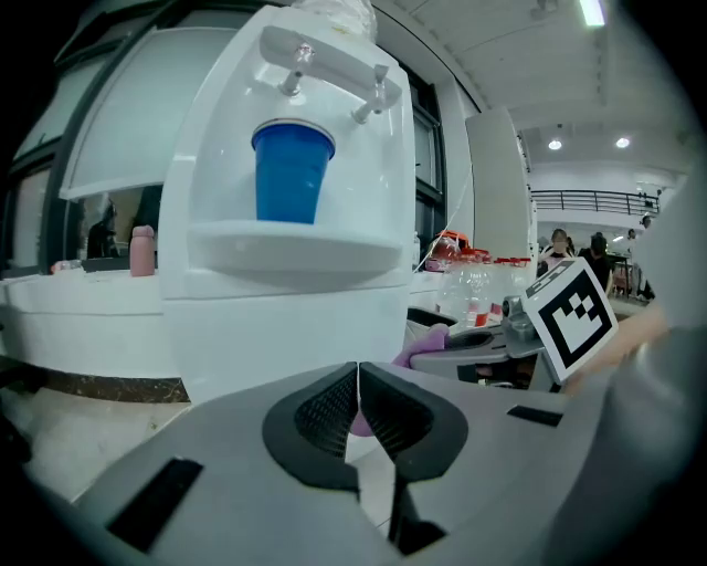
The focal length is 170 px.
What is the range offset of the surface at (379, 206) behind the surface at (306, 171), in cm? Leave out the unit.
11.5
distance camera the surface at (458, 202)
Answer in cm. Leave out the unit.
117.6
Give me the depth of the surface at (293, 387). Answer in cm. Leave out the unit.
7.3
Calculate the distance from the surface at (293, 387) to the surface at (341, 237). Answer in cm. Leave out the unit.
11.0
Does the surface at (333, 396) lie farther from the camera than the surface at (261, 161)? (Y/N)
N
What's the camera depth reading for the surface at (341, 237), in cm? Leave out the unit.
13.3
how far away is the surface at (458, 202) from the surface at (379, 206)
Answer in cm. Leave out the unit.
136.8
